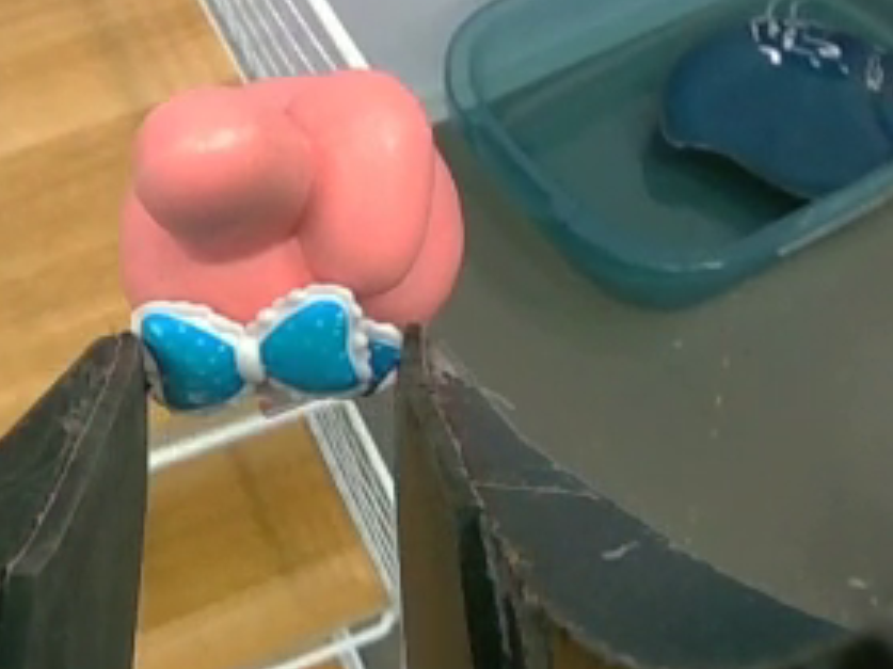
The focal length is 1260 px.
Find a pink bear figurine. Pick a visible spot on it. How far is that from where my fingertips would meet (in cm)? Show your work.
Where the fingertips would meet: at (270, 368), depth ≈ 14.9 cm
Pink bear figurine: at (292, 203), depth ≈ 13.7 cm
Forward = object depth − fingertip depth = 13.7 − 14.9 = -1.2 cm
Right of the fingertips ≈ 0.2 cm
Down from the fingertips ≈ -2.0 cm
Distance = √(forward² + right² + down²) = √((-1.2)² + 0.2² + (-2.0)²) = 2.3 cm
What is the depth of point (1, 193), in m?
0.325
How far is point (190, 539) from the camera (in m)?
0.431
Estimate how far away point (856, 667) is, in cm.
3.5
